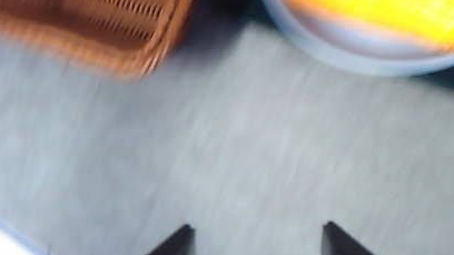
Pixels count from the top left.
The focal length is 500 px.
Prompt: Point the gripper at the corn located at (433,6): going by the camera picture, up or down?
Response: up

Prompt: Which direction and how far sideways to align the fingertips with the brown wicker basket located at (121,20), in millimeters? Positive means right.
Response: -112

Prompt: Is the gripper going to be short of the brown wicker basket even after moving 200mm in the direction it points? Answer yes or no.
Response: yes

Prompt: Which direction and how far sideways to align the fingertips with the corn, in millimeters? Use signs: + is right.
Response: +100

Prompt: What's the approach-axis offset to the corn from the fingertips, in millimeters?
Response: 186

